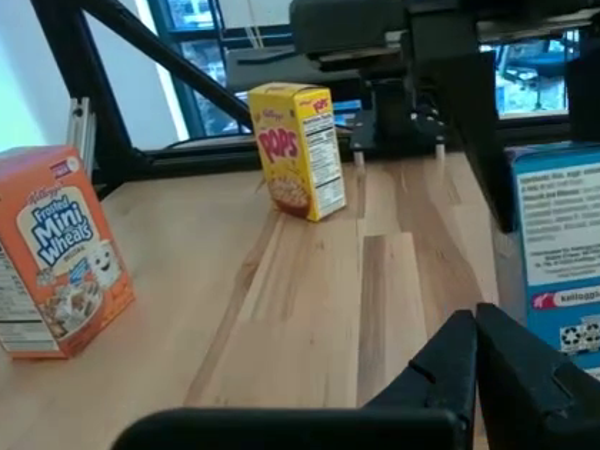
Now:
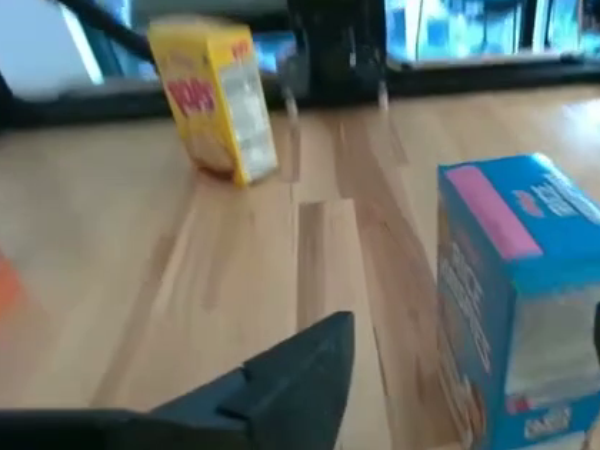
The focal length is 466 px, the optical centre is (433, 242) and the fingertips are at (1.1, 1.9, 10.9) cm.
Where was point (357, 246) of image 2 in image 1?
[415, 271]
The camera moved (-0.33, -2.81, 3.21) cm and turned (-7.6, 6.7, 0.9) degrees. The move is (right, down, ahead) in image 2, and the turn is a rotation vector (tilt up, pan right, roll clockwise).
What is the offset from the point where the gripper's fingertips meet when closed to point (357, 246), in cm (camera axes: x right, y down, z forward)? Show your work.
Match in image 1: (415, 271)
Lens distortion: small
Without the rotation = (415, 271) rotated by (7.6, -6.7, -0.9) degrees = (360, 210)
Shift in y = 210 - 246 = -36 px
Pixels from centre = 210 - 242 = -32 px
Depth = (focal length * move down - pixels from centre * move ahead) / shift = (466 * (-2.81) - (-32) * 3.21) / (-36) = (-1309.46 - (-102.72)) / (-36) = -1206.74 / (-36) = 33.5 cm
Right of the camera = (x - centre x) * depth / focal length = (357 - 433) * 33.5 / 466 = -5.5 cm
Down from the camera = (y - centre y) * depth / focal length = (246 - 242) * 33.5 / 466 = 0.3 cm
Offset = (right, down, depth) - fingertips = (-5.5, 0.3, 33.5) - (1.1, 1.9, 10.9) = (-6.6, -1.6, 22.6) cm
Would closing now pinch that exact spot? no
